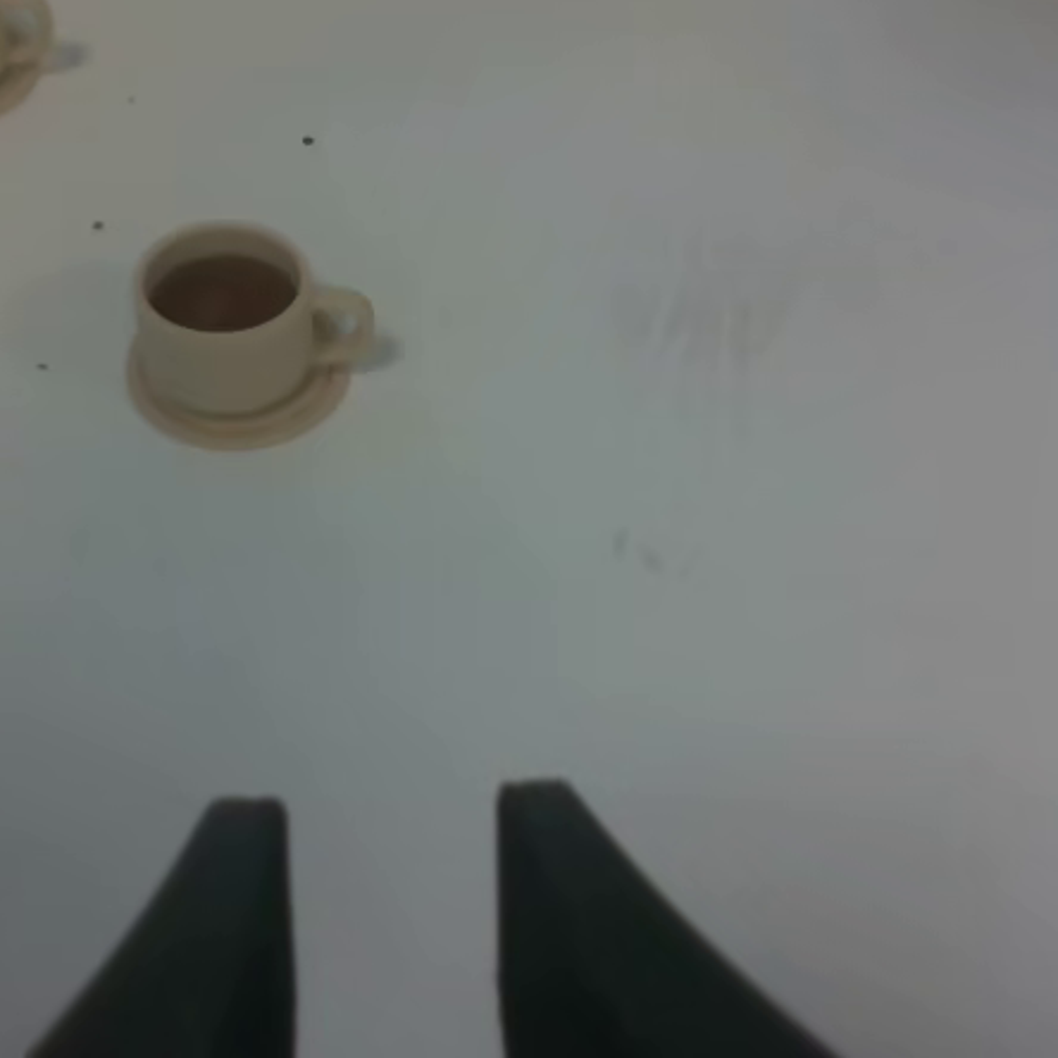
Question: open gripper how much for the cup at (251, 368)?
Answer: To grasp the cup at (251, 368), the gripper must open about 3.0 inches.

